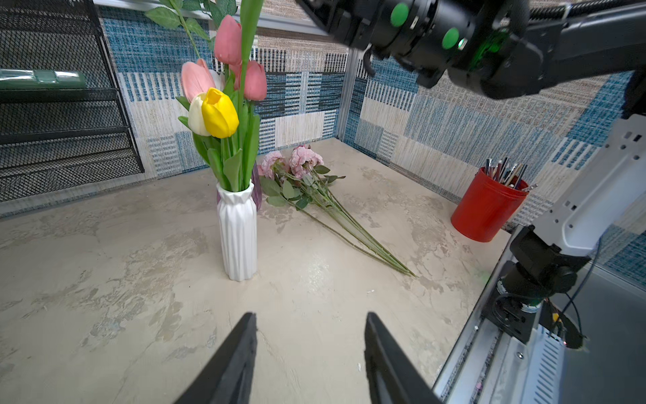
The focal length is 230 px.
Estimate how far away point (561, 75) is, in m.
0.227
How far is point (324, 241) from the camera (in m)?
0.526
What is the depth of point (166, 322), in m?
0.347
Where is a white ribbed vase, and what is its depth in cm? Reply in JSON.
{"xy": [238, 231], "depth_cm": 34.8}
